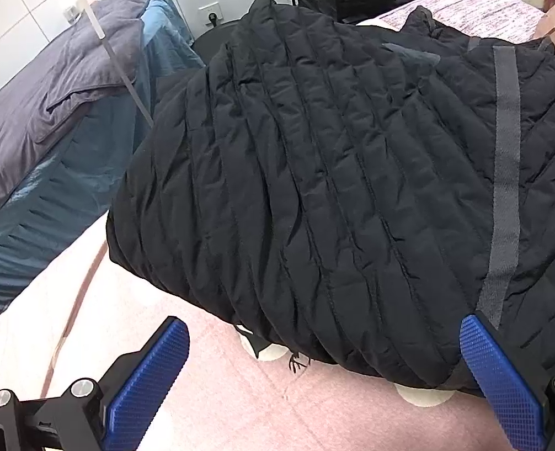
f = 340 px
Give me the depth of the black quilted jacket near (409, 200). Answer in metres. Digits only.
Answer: 0.212
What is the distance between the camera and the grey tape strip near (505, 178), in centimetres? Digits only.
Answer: 19.2
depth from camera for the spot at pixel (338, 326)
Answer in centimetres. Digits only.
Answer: 21.1
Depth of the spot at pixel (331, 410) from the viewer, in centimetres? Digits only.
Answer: 37.2
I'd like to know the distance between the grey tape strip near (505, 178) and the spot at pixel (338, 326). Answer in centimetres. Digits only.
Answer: 15.3
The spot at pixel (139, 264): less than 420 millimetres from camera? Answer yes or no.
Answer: Yes
